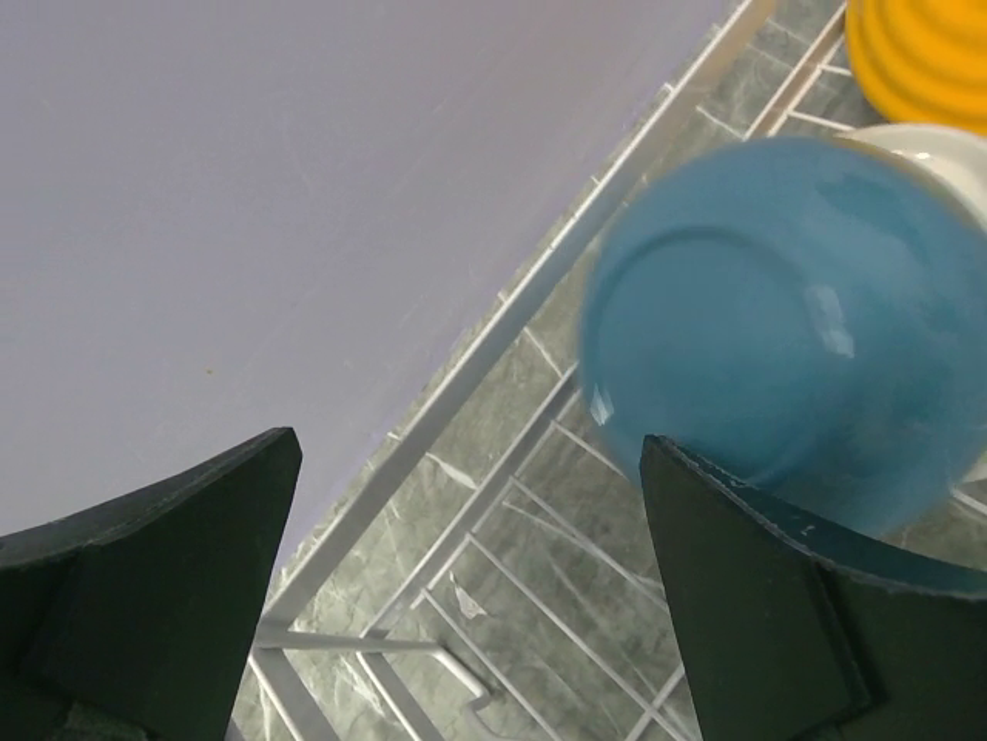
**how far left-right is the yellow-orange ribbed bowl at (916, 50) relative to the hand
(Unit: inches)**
5.9 in right

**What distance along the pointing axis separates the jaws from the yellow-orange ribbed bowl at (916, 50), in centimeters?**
13.6 cm

